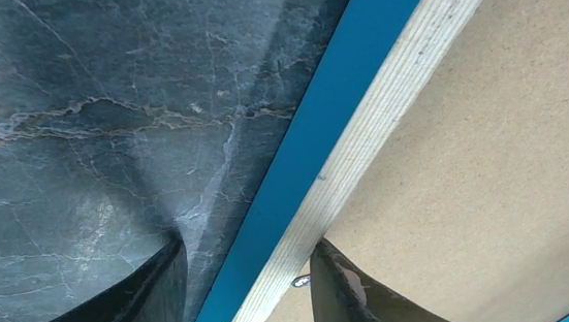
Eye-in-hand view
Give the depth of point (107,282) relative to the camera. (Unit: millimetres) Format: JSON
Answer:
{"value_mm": 145}
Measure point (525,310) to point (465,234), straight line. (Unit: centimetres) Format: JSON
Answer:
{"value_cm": 15.6}
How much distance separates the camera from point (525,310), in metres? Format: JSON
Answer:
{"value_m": 0.303}
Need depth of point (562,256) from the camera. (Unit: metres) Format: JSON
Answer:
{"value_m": 0.249}
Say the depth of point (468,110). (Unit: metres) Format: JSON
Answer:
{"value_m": 0.135}
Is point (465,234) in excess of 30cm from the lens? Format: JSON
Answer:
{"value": false}
